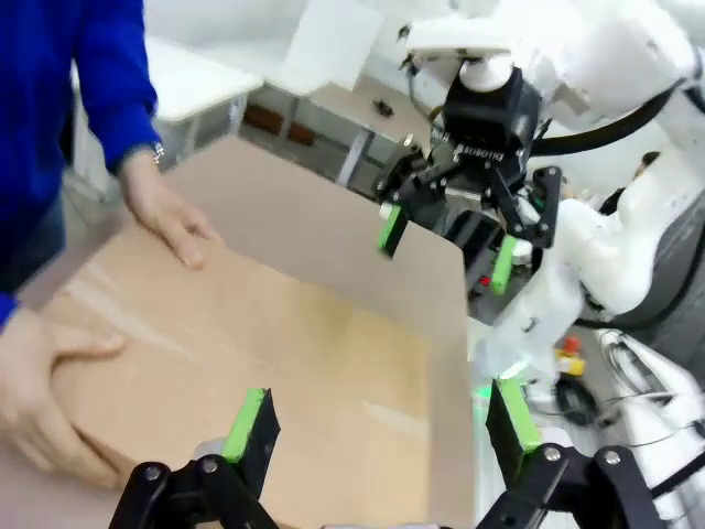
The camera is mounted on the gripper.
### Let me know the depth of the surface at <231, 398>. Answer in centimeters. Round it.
From the lens, the surface at <231, 398> is about 29 centimeters away.

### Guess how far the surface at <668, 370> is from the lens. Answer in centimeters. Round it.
Seen from the camera, the surface at <668, 370> lies at a depth of 94 centimeters.

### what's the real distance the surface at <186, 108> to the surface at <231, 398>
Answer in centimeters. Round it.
The segment joining the surface at <186, 108> and the surface at <231, 398> has a length of 80 centimeters.

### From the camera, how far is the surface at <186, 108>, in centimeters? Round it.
From the look of it, the surface at <186, 108> is 85 centimeters from the camera.

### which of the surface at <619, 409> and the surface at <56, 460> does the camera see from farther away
Between the surface at <619, 409> and the surface at <56, 460>, the object deeper in the scene is the surface at <619, 409>.

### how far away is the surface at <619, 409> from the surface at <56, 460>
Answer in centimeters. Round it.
In the real scene, the surface at <56, 460> and the surface at <619, 409> are separated by 104 centimeters, point to point.

